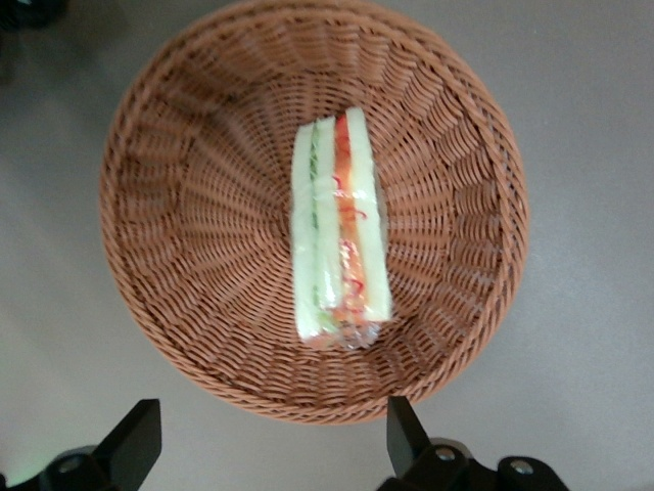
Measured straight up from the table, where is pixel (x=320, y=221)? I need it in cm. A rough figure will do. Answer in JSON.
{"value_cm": 10}

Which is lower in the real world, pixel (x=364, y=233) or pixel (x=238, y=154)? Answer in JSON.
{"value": "pixel (x=238, y=154)"}

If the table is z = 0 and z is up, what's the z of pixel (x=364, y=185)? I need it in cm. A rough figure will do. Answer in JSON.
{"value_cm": 9}

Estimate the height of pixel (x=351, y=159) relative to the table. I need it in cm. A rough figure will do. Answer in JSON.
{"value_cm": 8}

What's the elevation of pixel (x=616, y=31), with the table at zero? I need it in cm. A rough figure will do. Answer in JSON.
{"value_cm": 0}

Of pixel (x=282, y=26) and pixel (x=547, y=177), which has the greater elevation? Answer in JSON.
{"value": "pixel (x=282, y=26)"}

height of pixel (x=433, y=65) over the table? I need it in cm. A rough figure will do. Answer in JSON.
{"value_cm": 5}

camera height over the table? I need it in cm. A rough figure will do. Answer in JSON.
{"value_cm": 31}

